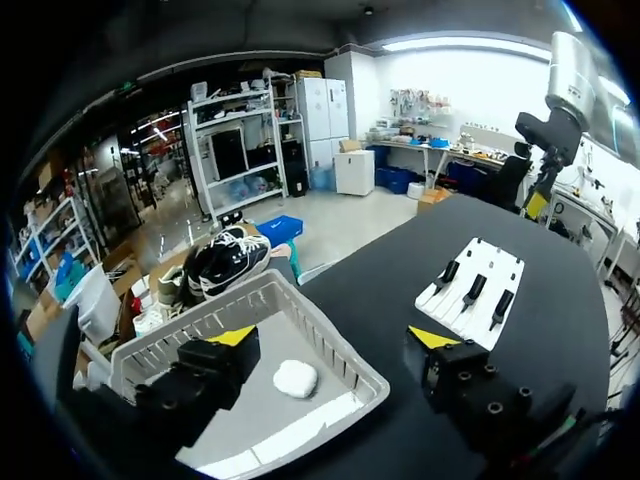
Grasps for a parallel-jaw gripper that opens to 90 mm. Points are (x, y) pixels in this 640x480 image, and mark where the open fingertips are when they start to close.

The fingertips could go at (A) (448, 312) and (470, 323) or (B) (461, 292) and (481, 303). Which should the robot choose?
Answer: B

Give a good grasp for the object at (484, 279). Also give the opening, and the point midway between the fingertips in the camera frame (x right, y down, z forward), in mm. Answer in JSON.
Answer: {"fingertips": [[461, 292], [481, 303]], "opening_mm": 43, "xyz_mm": [233, 79, 300]}

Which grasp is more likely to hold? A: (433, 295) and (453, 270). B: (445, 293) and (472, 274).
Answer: A

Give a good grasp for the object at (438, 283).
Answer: [[429, 292], [458, 272]]

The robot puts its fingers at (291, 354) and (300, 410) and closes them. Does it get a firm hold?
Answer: Yes

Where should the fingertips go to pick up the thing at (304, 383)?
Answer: [[281, 358], [312, 405]]

